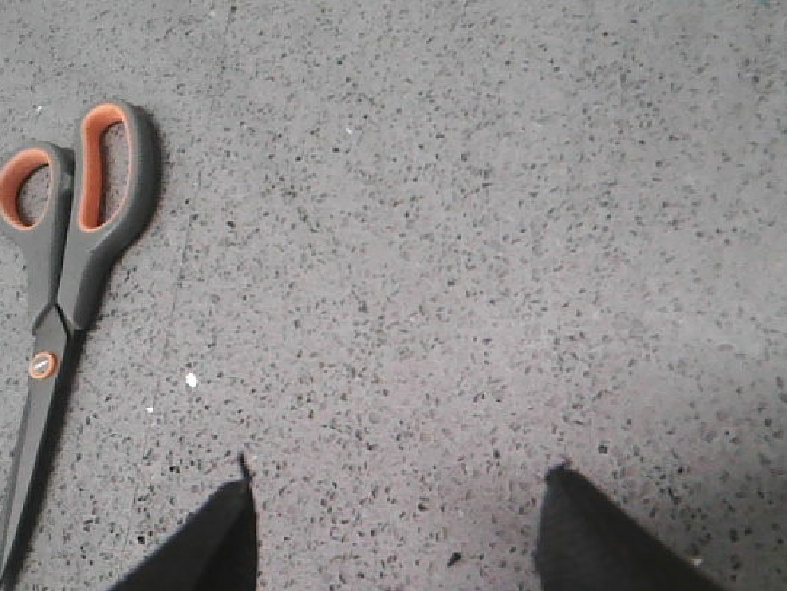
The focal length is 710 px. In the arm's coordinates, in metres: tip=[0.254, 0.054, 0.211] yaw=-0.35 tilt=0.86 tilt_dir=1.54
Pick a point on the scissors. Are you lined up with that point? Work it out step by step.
Scissors: at (70, 246)
Where the gripper would land, going straight down: (526, 583)
Error right in the picture ≈ -0.165 m
Error up in the picture ≈ 0.136 m
Picture right, in the arm's axes = (cos(yaw), sin(yaw)) = (cos(-0.35), sin(-0.35)) = (0.939, -0.343)
Picture up, in the arm's axes = (-sin(yaw), cos(yaw)) = (0.343, 0.939)
Move = error right · picture right + error up · picture up = -0.165 · (0.939, -0.343) + 0.136 · (0.343, 0.939) = (-0.108, 0.184) m
New position = tip + move = (0.254, 0.054) + (-0.108, 0.184) = (0.146, 0.238) m
Length of the move = √((-0.108)² + 0.184²) = 0.213 m
Lined up (within 0.02 m)? 0.213 ≥ 0.02, so no
